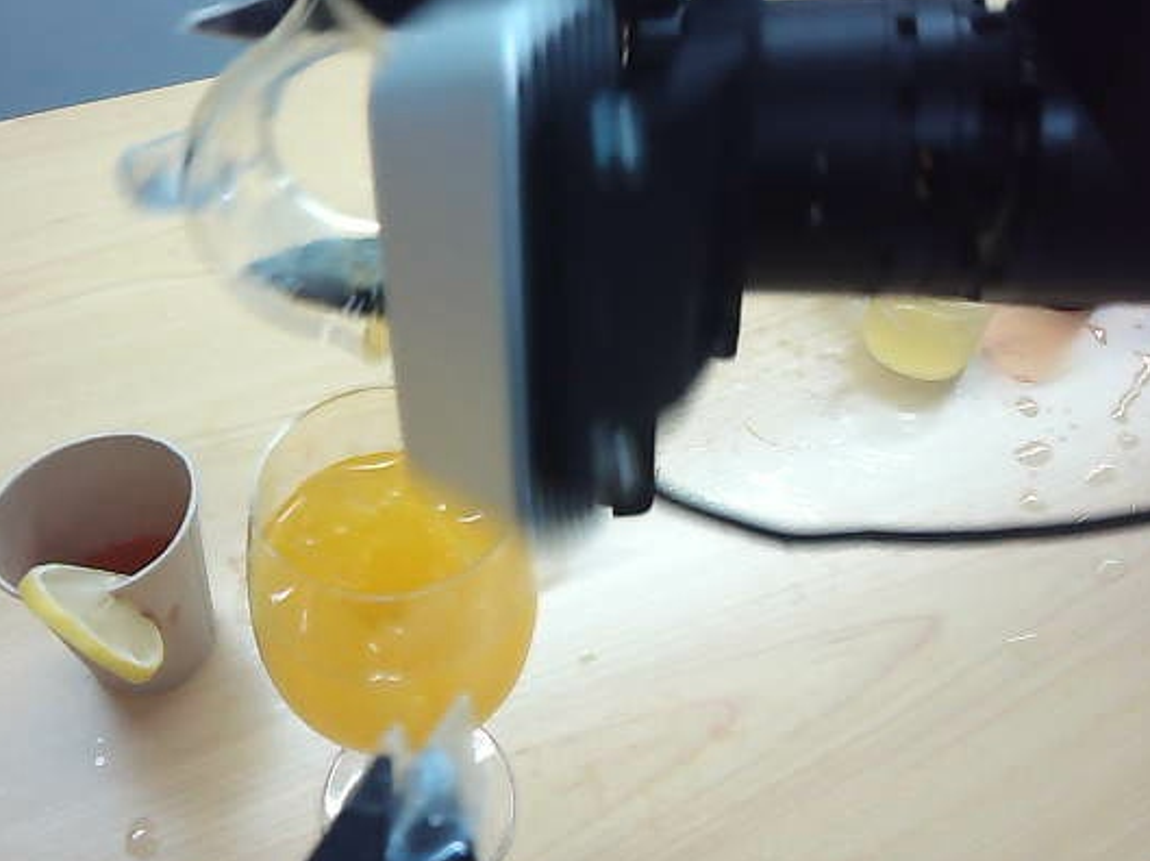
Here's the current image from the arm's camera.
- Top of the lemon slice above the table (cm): 11
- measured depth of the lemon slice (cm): 32
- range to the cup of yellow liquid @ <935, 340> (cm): 52
